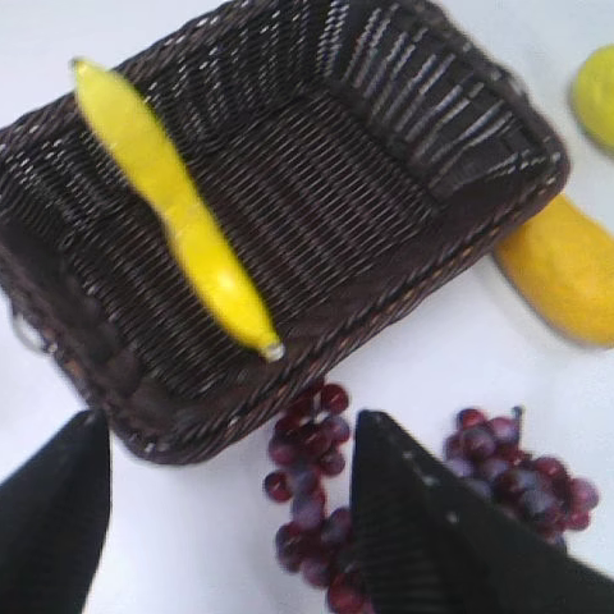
Prompt: Tell me which way, left or right, the TCP should go for the basket located at (x=64, y=346).
1. left
2. right
Response: 1.

Prompt: Robot, how far forward along the gripper's axis is the basket located at (x=64, y=346) from your fingertips?
1. 25 cm
2. 16 cm
Response: 2.

